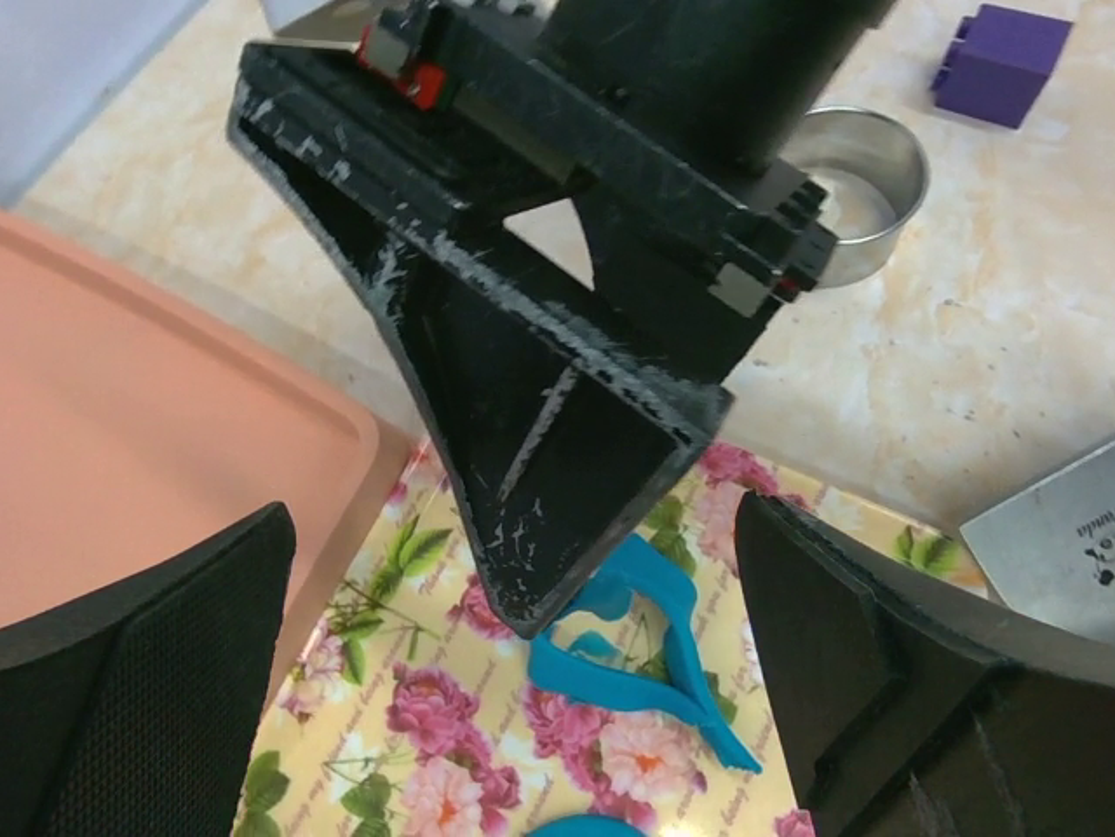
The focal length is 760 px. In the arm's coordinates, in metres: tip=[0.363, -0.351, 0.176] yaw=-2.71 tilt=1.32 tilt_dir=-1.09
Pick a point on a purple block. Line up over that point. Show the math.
Purple block: pixel (1007, 44)
Going straight down, the gripper lands at: (524, 517)
Gap right in the image ≈ 0.192 m
Gap up in the image ≈ 0.238 m
Image right, in the arm's axes = (cos(yaw), sin(yaw)) = (cos(-2.71), sin(-2.71)) = (-0.908, -0.418)
Image up, in the arm's axes = (-sin(yaw), cos(yaw)) = (0.418, -0.908)
Move = gap right × image right + gap up × image up = 0.192 × (-0.908, -0.418) + 0.238 × (0.418, -0.908) = (-0.075, -0.296) m
New position = tip + move = (0.363, -0.351) + (-0.075, -0.296) = (0.288, -0.647) m
Length of the move = √((-0.075)² + (-0.296)²) = 0.305 m
Lined up before moving (within 0.02 m)? 0.305 ≥ 0.02, so no
